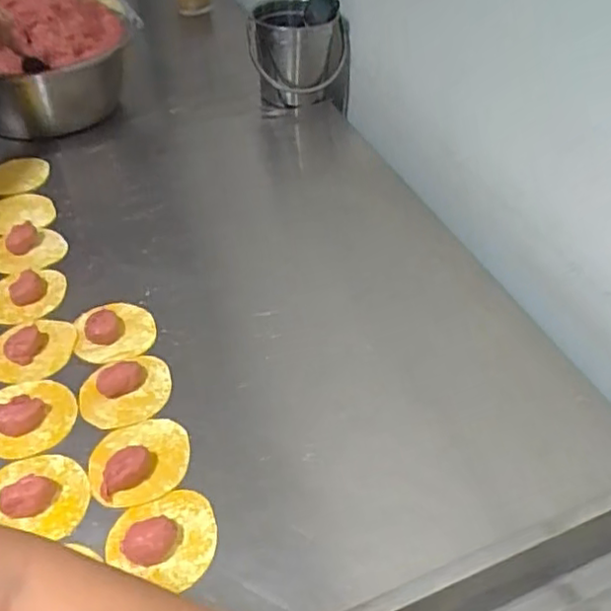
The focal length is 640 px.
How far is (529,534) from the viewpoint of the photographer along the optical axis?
1.486 ft

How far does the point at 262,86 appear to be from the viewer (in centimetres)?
101.5

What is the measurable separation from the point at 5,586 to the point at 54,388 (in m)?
0.391

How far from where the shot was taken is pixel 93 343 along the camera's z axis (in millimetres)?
649

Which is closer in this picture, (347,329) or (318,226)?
(347,329)

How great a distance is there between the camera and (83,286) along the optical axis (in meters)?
0.739

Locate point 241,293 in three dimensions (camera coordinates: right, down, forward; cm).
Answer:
(-7.3, -1.4, 72.7)

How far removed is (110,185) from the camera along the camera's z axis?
3.062 feet

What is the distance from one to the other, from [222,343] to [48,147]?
452 millimetres

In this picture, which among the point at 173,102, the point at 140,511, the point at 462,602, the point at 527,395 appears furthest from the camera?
the point at 173,102

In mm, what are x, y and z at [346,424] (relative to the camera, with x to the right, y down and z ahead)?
(36, 105, 568)

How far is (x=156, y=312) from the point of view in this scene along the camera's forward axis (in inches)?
27.97

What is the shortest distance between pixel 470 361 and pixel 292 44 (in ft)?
1.718

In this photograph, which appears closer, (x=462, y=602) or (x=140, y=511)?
(x=462, y=602)

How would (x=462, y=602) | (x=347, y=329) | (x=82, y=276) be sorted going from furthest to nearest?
(x=82, y=276) > (x=347, y=329) > (x=462, y=602)

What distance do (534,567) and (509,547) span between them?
0.096ft

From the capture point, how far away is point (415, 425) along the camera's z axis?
0.568m

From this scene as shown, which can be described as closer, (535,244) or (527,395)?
(527,395)

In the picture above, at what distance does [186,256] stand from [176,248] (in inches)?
0.66

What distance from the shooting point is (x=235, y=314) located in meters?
0.705

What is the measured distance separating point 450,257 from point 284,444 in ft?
0.994

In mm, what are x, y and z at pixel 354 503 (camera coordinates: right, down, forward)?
(39, 158, 517)

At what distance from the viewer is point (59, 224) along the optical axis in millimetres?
794
